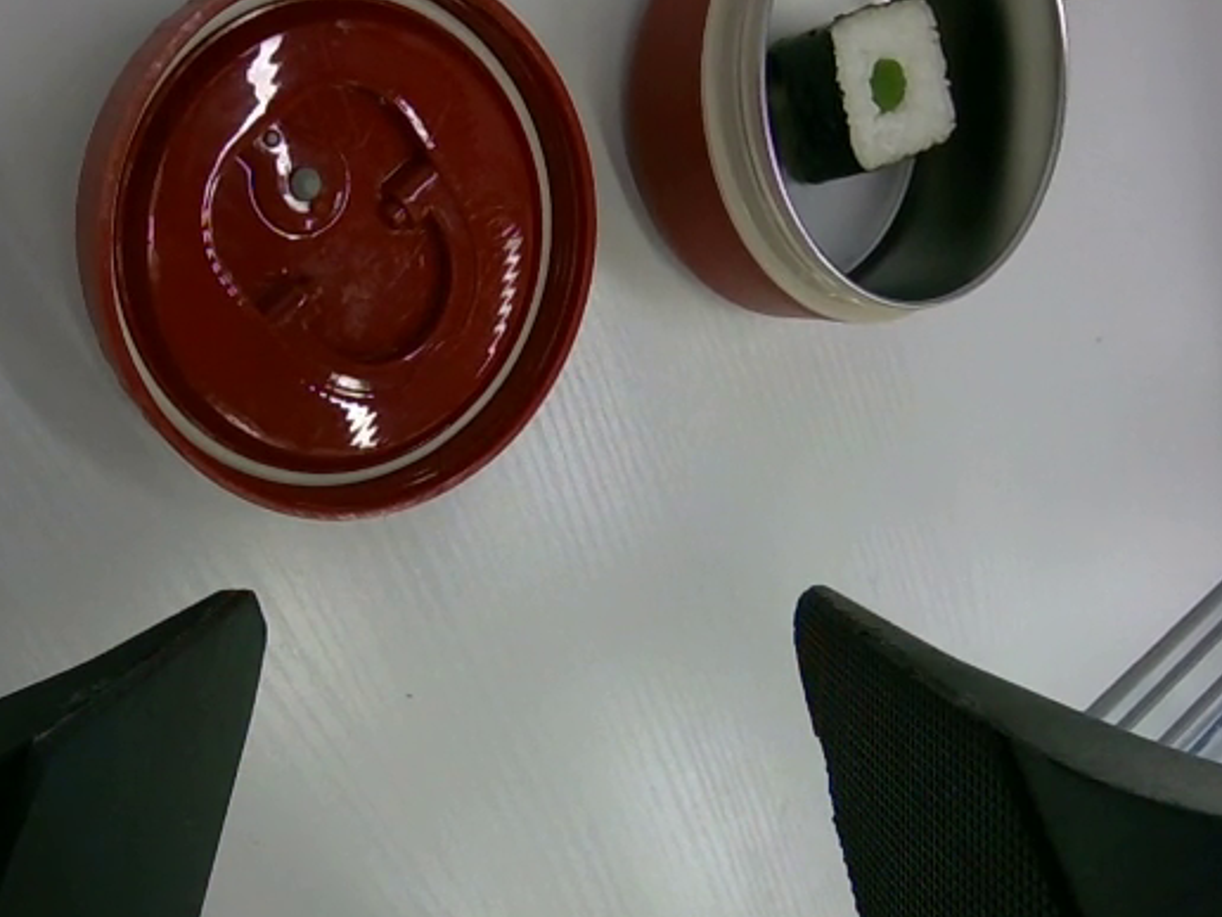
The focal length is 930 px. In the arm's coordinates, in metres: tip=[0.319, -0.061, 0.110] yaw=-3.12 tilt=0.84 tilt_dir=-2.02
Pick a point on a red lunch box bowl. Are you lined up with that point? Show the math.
Red lunch box bowl: pixel (692, 188)
Where the gripper would land if it went straight down: (356, 524)
Error right in the picture ≈ 0.078 m
Error up in the picture ≈ 0.082 m
Picture right, in the arm's axes = (cos(yaw), sin(yaw)) = (cos(-3.12), sin(-3.12)) = (-1.000, -0.022)
Picture up, in the arm's axes = (-sin(yaw), cos(yaw)) = (0.022, -1.000)
Move = error right × picture right + error up × picture up = 0.078 × (-1.000, -0.022) + 0.082 × (0.022, -1.000) = (-0.076, -0.084) m
New position = tip + move = (0.319, -0.061) + (-0.076, -0.084) = (0.243, -0.145) m
Distance to move = √((-0.076)² + (-0.084)²) = 0.113 m
Lined up (within 0.02 m)? 0.113 ≥ 0.02, so no
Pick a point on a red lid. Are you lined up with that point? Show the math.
Red lid: pixel (339, 219)
Where the gripper would land if it went straight down: (356, 524)
Error right in the picture ≈ -0.008 m
Error up in the picture ≈ 0.071 m
Picture right, in the arm's axes = (cos(yaw), sin(yaw)) = (cos(-3.12), sin(-3.12)) = (-1.000, -0.022)
Picture up, in the arm's axes = (-sin(yaw), cos(yaw)) = (0.022, -1.000)
Move = error right × picture right + error up × picture up = -0.008 × (-1.000, -0.022) + 0.071 × (0.022, -1.000) = (0.010, -0.071) m
New position = tip + move = (0.319, -0.061) + (0.010, -0.071) = (0.329, -0.132) m
Distance to move = √(0.010² + (-0.071)²) = 0.072 m
Lined up (within 0.02 m)? 0.072 ≥ 0.02, so no
